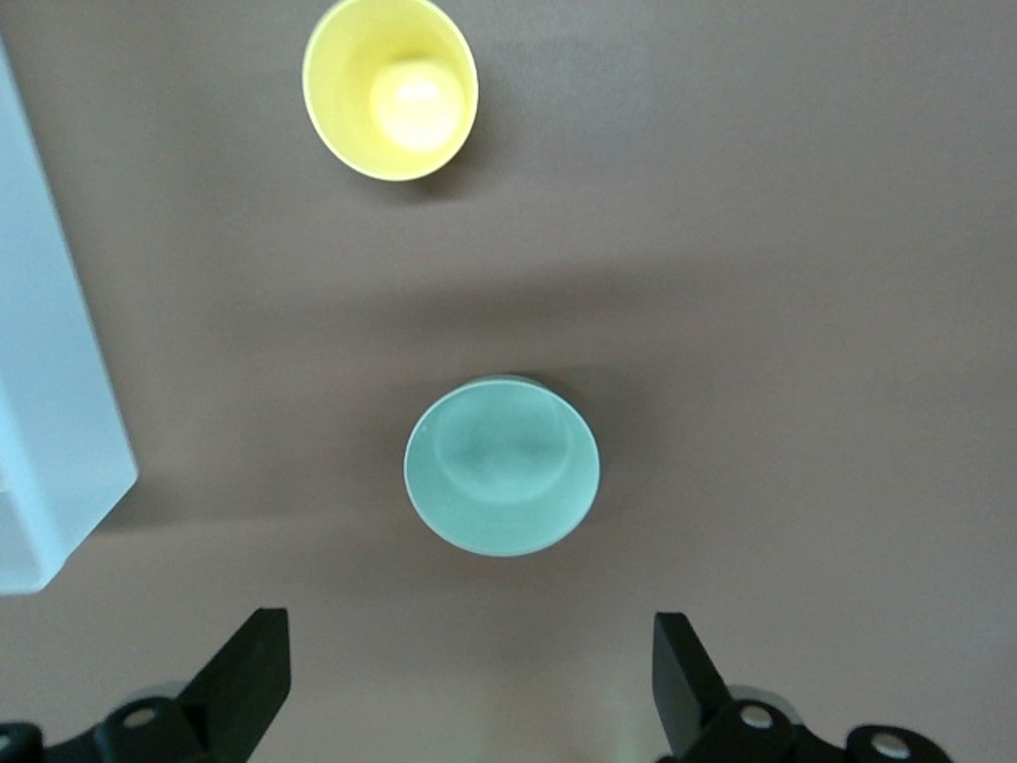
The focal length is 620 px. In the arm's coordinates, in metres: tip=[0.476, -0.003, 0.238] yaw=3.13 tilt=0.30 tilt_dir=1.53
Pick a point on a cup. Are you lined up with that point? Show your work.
Cup: at (390, 72)
Going straight down, the gripper lands at: (499, 339)
Gap right in the image: about -0.055 m
Gap up in the image: about 0.153 m
Image right, in the arm's axes = (cos(yaw), sin(yaw)) = (cos(3.13), sin(3.13)) = (-1.000, 0.012)
Image up, in the arm's axes = (-sin(yaw), cos(yaw)) = (-0.012, -1.000)
Move = gap right * image right + gap up * image up = -0.055 * (-1.000, 0.012) + 0.153 * (-0.012, -1.000) = (0.053, -0.154) m
New position = tip + move = (0.476, -0.003) + (0.053, -0.154) = (0.529, -0.157) m
Distance to move = sqrt(0.053^2 + (-0.154)^2) = 0.163 m
Lined up (within 0.02 m)? 0.163 >= 0.02, so no
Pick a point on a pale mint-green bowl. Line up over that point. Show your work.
Pale mint-green bowl: at (502, 461)
Going straight down, the gripper lands at: (499, 339)
Gap right in the image: about 0.000 m
Gap up in the image: about -0.087 m
Image right, in the arm's axes = (cos(yaw), sin(yaw)) = (cos(3.13), sin(3.13)) = (-1.000, 0.012)
Image up, in the arm's axes = (-sin(yaw), cos(yaw)) = (-0.012, -1.000)
Move = gap right * image right + gap up * image up = 0.000 * (-1.000, 0.012) + (-0.087) * (-0.012, -1.000) = (0.001, 0.087) m
New position = tip + move = (0.476, -0.003) + (0.001, 0.087) = (0.477, 0.084) m
Distance to move = sqrt(0.001^2 + 0.087^2) = 0.087 m
Already lined up (within 0.02 m)? 0.087 >= 0.02, so no
